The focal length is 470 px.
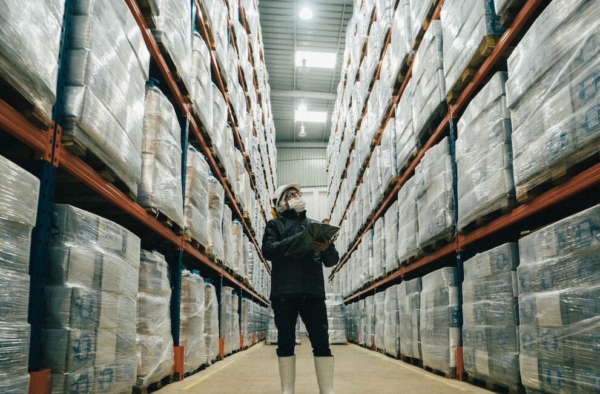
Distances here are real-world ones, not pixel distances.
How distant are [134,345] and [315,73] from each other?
1338cm

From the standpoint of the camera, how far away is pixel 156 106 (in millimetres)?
3682

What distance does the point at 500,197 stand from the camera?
3352mm

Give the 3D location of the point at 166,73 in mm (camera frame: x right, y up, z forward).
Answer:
(-1140, 1055, 4051)

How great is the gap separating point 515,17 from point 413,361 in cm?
408

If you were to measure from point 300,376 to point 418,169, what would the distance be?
2.53 m

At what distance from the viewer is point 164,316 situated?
150 inches

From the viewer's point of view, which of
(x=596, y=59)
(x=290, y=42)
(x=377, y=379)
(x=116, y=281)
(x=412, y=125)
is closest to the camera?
(x=596, y=59)

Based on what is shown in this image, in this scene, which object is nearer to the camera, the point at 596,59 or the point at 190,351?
the point at 596,59

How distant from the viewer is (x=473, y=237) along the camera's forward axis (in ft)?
13.2

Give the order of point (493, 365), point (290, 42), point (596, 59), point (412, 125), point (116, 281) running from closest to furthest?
point (596, 59) < point (116, 281) < point (493, 365) < point (412, 125) < point (290, 42)

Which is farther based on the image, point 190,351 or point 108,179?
point 190,351

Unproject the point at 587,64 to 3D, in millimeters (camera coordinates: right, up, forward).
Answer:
(1445, 665, 2377)

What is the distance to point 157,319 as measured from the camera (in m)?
3.63

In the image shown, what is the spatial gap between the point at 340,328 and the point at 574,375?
8541 mm

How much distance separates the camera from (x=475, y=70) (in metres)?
4.02

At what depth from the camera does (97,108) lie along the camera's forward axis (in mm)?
2570

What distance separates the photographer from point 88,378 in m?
2.39

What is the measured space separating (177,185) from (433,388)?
2672 mm

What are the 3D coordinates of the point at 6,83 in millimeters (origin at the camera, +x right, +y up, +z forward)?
(-1192, 459, 1924)

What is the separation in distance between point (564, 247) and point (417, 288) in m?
2.93

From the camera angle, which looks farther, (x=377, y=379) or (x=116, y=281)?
(x=377, y=379)

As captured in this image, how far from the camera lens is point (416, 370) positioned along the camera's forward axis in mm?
5168
